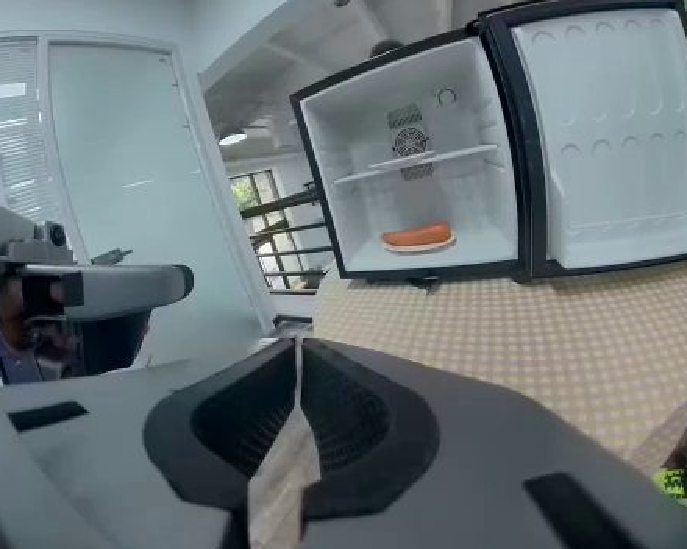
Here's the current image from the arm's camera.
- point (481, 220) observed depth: 24.0 inches
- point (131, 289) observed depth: 4.1 inches
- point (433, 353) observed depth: 15.1 inches
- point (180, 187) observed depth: 48.7 inches
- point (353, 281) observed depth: 26.8 inches
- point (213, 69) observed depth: 47.1 inches
